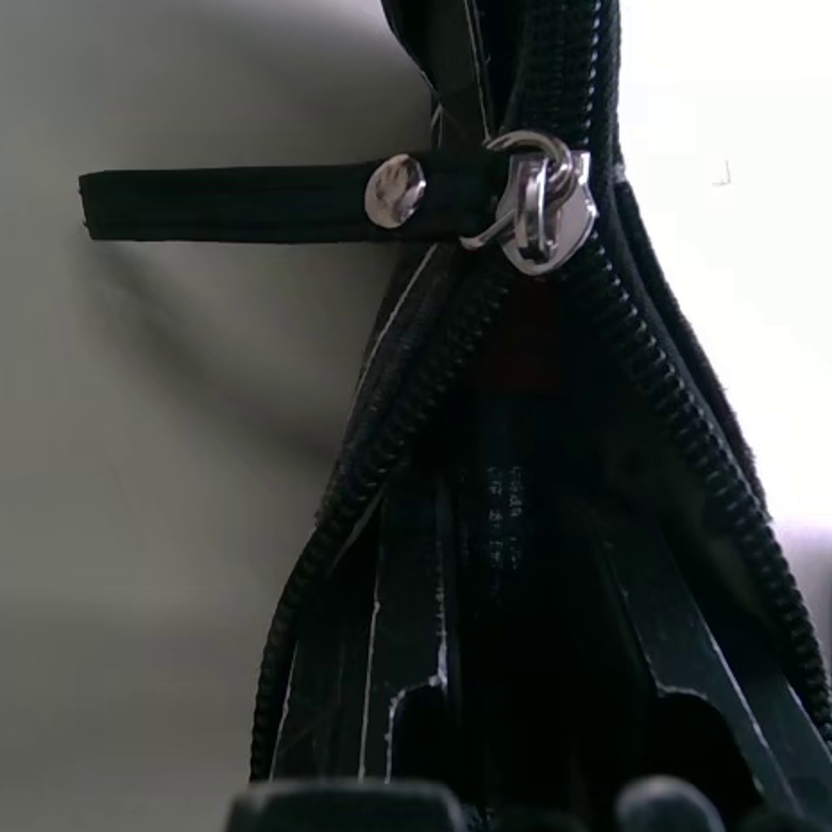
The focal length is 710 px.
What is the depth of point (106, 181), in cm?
8.8
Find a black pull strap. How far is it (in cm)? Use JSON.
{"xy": [229, 204], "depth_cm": 8.2}
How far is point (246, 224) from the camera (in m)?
0.08
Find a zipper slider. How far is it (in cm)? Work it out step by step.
Location: (544, 213)
Endpoints: (517, 267), (554, 138)
Apparent size = √((554 − 517)² + (267 − 138)²) = 134 px
Physical size ≈ 1.3 cm
Distance = focal length × physical size ÷ apparent size = 710 × 1.3 ÷ 134 = 6.9 cm
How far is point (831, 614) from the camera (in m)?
0.38
